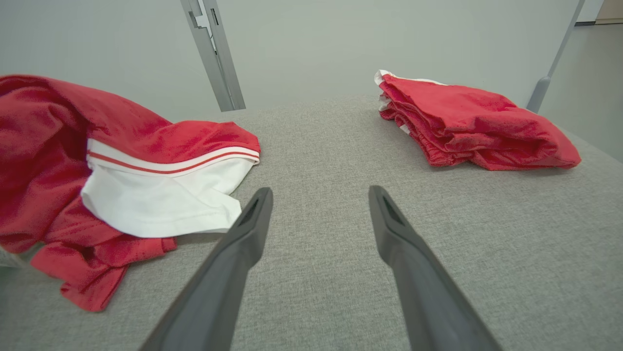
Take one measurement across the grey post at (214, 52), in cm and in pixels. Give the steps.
True size ~ 7.7 cm
Endpoints: (201, 57), (228, 49)
Size in pixels = sqrt((228 - 201)**2 + (57 - 49)**2) = 28 px
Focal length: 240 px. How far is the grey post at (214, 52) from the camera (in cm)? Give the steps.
Depth = focal length * true size / size in pixels = 240 * 7.7 / 28 = 66.0 cm
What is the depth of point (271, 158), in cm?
27.2
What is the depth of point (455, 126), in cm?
20.2
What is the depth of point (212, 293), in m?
0.062
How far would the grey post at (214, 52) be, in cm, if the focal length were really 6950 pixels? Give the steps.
Depth = focal length * true size / size in pixels = 6950 * 7.7 / 28 = 1911.2 cm
